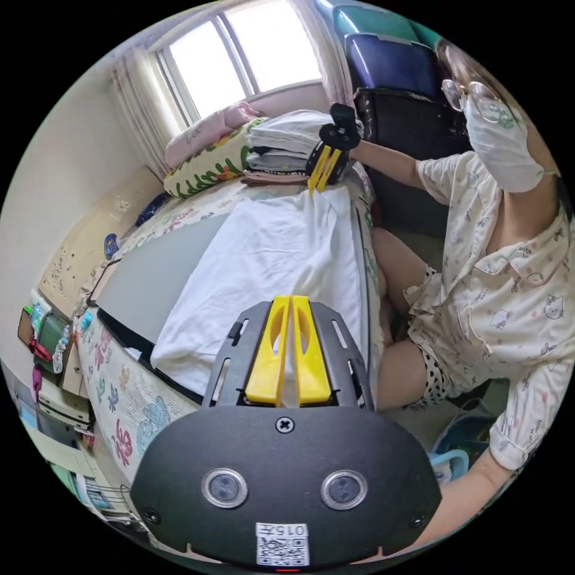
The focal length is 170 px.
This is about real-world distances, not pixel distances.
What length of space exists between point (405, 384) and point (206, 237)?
3.368ft

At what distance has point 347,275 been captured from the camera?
0.386 metres

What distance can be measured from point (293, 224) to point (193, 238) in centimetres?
50.1

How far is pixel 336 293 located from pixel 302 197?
1.674ft

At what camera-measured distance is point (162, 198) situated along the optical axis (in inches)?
82.23

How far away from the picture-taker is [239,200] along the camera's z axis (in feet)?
2.885

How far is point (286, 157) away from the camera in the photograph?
28.75 inches

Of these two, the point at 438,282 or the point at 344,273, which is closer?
the point at 344,273

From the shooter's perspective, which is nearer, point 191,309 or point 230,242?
point 191,309

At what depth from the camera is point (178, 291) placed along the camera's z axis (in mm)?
518

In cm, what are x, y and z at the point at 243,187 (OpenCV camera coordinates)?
(-33.8, -75.7, 103.8)

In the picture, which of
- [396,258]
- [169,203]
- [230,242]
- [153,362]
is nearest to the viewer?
[153,362]

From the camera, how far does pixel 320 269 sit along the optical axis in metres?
0.416

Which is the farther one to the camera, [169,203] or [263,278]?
[169,203]

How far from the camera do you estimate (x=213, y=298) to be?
0.456m

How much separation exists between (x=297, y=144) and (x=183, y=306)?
87.8 cm

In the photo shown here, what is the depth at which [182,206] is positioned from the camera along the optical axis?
1.381 m

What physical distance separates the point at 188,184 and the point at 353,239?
190.8 cm

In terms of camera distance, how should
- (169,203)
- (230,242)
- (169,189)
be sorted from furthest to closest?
(169,203)
(169,189)
(230,242)

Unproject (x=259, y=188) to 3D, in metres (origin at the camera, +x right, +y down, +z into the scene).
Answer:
(-0.197, -0.649, 0.923)

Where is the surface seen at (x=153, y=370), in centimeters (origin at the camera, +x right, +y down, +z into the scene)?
(-41.7, 23.4, 37.3)

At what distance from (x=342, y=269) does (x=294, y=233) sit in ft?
0.724

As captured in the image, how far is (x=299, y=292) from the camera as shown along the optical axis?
1.275 ft
